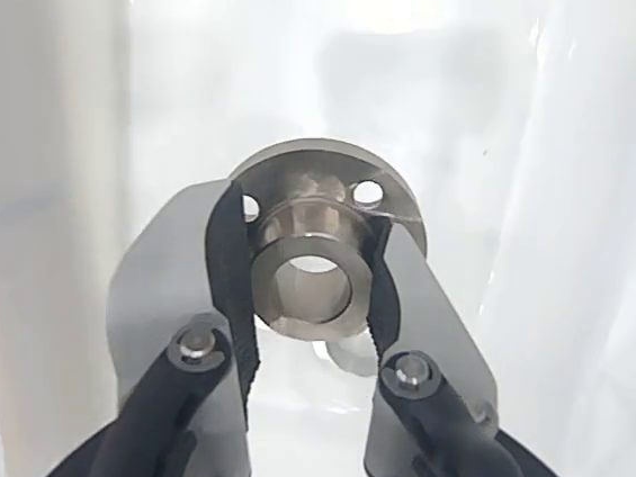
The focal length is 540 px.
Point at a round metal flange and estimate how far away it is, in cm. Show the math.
Position in the image: (318, 198)
Opposite edges: (317, 140), (352, 337)
Apparent span = sqrt((352 - 317)**2 + (337 - 140)**2) = 200 px
Real span ~ 5.0 cm
Distance = focal length * real span / apparent span = 540 * 5.0 / 200 = 13.5 cm
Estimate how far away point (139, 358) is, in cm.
9.3
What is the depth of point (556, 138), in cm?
21.0
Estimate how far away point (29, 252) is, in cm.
20.0
